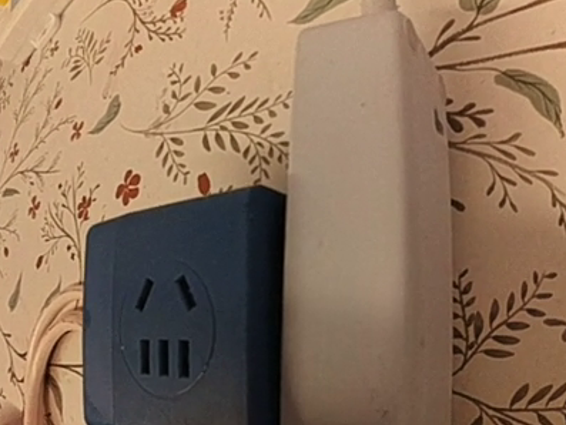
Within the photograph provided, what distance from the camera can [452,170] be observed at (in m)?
0.136

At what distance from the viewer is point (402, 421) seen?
80 mm

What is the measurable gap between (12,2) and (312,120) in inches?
12.69

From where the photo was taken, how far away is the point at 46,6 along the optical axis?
0.296 meters

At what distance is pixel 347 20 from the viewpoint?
10.9 centimetres

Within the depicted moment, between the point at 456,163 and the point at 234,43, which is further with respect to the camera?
the point at 234,43

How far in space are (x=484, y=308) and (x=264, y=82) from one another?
11.5 centimetres

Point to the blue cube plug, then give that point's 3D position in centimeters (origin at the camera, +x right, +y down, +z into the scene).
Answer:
[183,328], at (-2.2, 2.5, 10.1)

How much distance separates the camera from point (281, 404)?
92 mm

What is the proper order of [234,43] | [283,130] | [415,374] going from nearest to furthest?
[415,374]
[283,130]
[234,43]

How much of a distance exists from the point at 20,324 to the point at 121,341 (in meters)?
0.187

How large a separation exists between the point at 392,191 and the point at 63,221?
205mm

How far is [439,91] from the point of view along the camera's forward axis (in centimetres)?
13.0

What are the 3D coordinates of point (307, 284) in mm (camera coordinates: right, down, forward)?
(5, 14, 96)

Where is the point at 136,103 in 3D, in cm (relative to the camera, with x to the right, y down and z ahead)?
(-7.2, -5.4, 22.7)

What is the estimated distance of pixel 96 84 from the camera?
254 mm

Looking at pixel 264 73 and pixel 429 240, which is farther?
pixel 264 73

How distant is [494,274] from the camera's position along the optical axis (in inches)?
4.85

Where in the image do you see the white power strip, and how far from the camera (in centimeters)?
(368, 200), 9.4 centimeters
